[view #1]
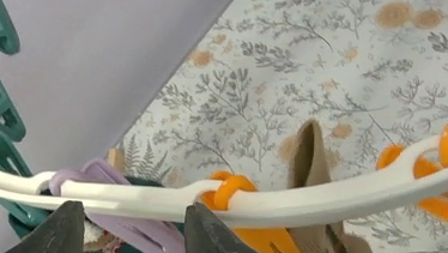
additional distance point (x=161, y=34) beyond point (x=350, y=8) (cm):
11.0
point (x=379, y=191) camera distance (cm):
14.0
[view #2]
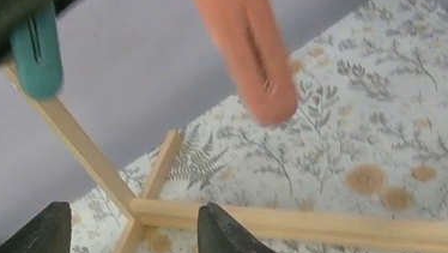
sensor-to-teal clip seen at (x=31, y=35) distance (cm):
15.0
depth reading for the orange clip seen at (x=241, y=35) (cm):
13.9
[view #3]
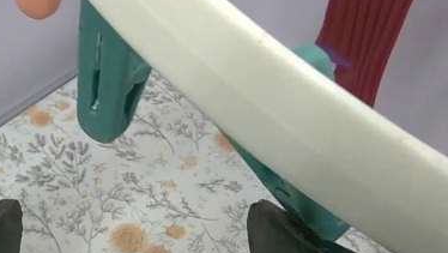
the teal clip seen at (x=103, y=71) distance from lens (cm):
11.3
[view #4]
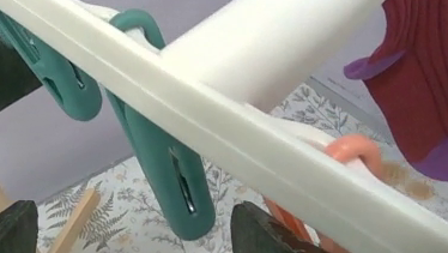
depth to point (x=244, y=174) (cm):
10.0
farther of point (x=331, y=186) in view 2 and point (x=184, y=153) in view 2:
point (x=184, y=153) in view 2
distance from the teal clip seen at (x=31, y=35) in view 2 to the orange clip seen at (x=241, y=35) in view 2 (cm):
6.3
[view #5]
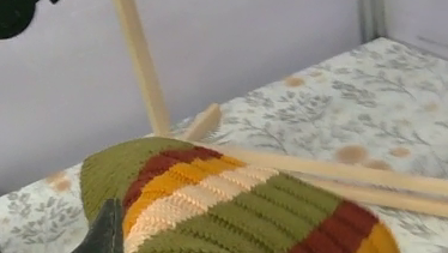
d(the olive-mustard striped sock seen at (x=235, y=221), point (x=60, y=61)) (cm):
72.2
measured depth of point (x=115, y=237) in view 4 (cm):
63.6
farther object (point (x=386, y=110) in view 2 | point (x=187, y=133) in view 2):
point (x=187, y=133) in view 2
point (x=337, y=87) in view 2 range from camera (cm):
68.6
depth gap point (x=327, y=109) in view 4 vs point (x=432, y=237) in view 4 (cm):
68.4
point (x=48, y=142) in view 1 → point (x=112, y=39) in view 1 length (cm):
17.8
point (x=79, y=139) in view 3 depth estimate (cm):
66.4
